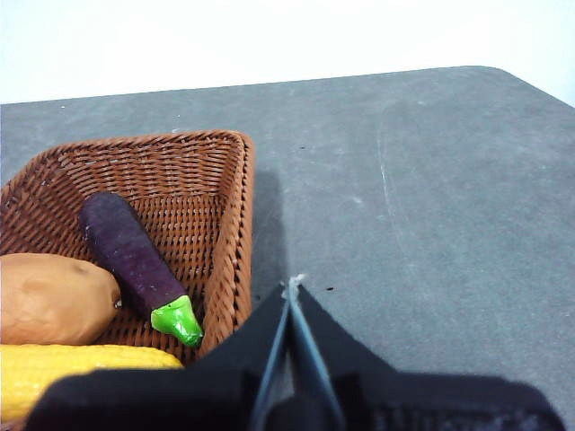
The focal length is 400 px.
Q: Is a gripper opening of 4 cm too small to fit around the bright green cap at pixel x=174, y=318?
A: no
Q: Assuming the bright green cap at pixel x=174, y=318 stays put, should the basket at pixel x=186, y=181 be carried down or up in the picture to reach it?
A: down
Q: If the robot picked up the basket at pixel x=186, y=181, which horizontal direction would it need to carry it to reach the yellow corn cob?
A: left
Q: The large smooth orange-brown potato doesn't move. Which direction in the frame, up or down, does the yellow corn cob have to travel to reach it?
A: up
